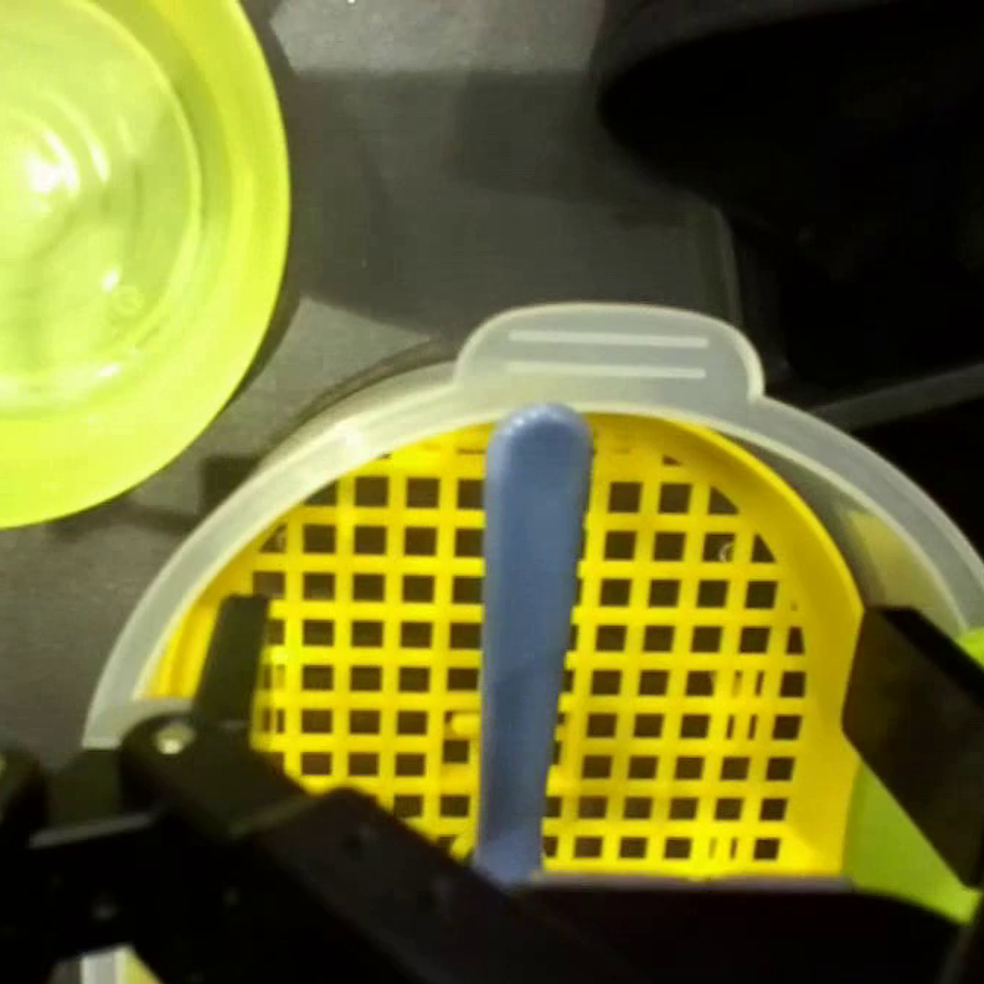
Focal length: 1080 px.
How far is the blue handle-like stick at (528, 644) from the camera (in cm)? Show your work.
Real size ≈ 1.5 cm
Opposite edges: (482, 642), (567, 647)
Size in pixels = sqrt((567 - 482)^2 + (647 - 642)^2) = 85 px
Distance = focal length * real size / size in pixels = 1080 * 1.5 / 85 = 19.1 cm
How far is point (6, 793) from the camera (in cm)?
10.2
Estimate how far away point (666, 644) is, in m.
0.245
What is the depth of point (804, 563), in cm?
23.0
